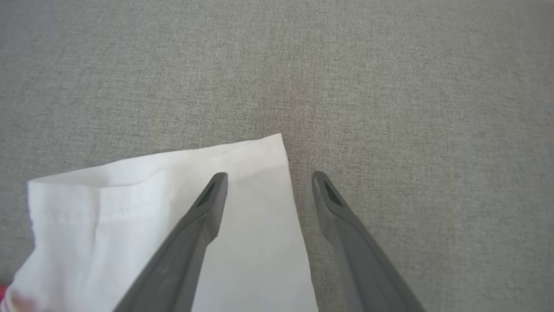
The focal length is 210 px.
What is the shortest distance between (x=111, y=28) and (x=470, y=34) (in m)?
0.285

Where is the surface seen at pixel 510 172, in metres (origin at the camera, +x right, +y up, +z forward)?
(0.152, -0.011, 0.129)

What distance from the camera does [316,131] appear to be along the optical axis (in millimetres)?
133

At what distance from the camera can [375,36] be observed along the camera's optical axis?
159mm

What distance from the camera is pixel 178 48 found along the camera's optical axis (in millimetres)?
150

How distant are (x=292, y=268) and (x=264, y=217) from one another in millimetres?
30

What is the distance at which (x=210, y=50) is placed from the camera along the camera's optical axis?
0.149 metres

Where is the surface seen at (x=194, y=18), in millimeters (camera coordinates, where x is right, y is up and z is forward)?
(-62, 105, 160)

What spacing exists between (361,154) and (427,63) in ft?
0.301

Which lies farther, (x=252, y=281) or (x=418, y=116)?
(x=418, y=116)

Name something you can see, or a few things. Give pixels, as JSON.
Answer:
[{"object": "white sleeve", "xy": [172, 208]}]

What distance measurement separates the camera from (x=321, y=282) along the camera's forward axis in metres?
0.111

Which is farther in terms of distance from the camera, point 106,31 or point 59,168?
point 106,31

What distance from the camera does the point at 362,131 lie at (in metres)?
0.134

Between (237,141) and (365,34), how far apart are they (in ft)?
0.417

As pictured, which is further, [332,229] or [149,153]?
[149,153]

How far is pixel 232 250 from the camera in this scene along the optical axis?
0.375ft

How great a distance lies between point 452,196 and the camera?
124 mm
